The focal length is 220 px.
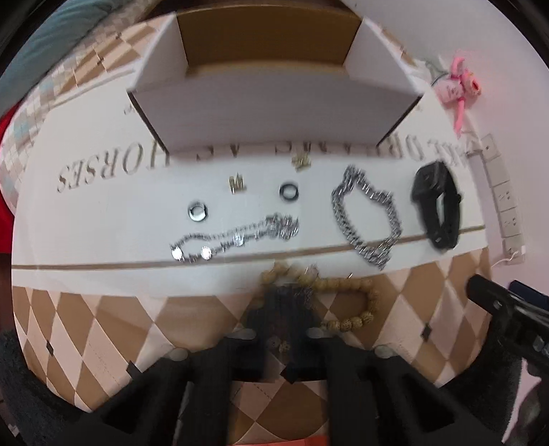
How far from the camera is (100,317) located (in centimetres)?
11.6

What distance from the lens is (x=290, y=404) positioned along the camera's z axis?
116 mm

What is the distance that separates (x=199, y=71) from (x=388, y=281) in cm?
25.2

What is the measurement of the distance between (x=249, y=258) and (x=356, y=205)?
86 millimetres

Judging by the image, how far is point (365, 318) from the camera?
135mm

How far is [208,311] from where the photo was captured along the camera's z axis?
0.419 feet

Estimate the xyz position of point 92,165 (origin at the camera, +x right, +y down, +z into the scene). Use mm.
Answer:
(-164, -54, 143)

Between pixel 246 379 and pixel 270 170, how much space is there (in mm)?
130

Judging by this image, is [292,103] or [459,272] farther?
[459,272]

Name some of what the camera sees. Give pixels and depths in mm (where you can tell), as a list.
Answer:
- wooden bead bracelet (347, 297)
- thick silver chain (366, 218)
- open white box (275, 111): 128 mm
- thin silver chain (236, 236)
- black smartwatch (438, 208): 162 mm

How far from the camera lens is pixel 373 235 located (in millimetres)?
150

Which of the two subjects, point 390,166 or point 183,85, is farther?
point 390,166

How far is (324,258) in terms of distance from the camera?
0.468 feet

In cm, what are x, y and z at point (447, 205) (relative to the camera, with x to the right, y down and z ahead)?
(16.1, -1.8, 15.9)

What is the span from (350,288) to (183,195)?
0.434 ft

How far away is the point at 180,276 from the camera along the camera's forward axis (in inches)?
5.16

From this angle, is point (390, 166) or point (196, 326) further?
point (390, 166)

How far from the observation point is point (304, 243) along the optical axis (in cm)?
14.4
